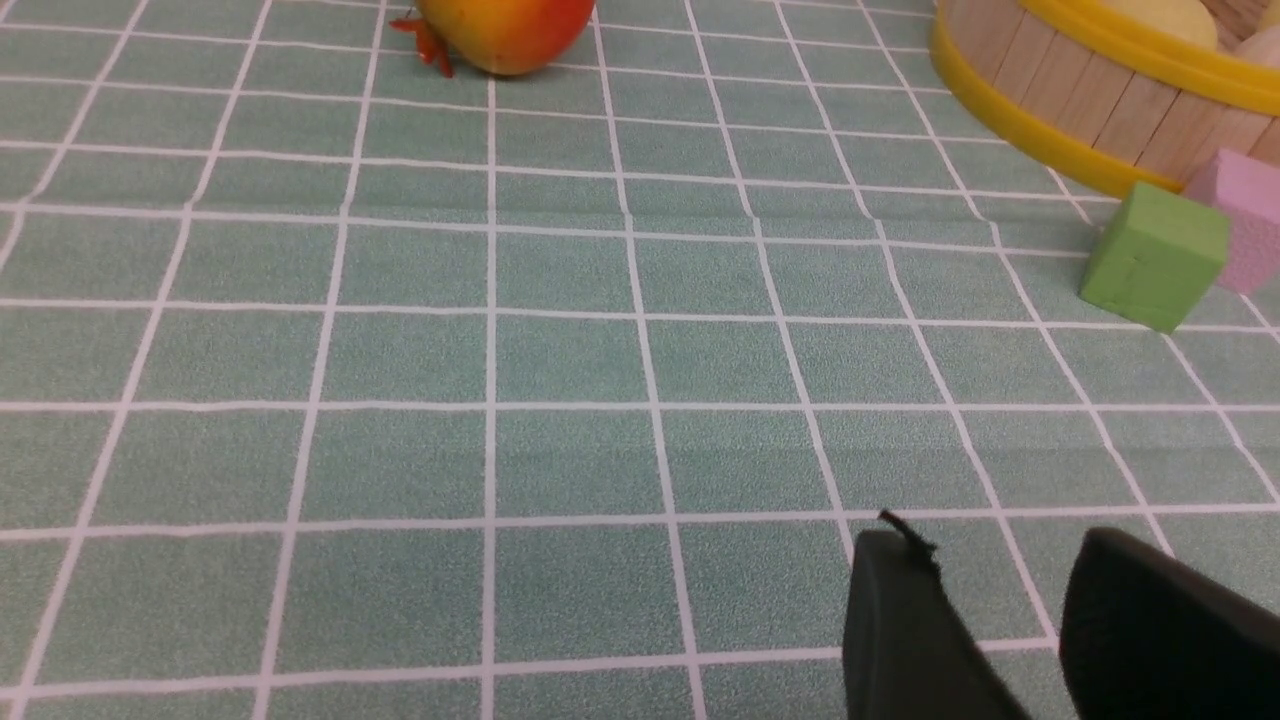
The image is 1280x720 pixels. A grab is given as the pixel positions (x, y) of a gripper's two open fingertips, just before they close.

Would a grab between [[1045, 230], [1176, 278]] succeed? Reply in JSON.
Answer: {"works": false, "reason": "finger_hits_object"}

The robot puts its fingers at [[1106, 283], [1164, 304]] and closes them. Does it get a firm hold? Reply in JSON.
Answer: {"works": false, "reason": "too_narrow"}

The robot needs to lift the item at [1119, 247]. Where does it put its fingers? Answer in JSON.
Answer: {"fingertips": [[1059, 246], [1215, 308]]}

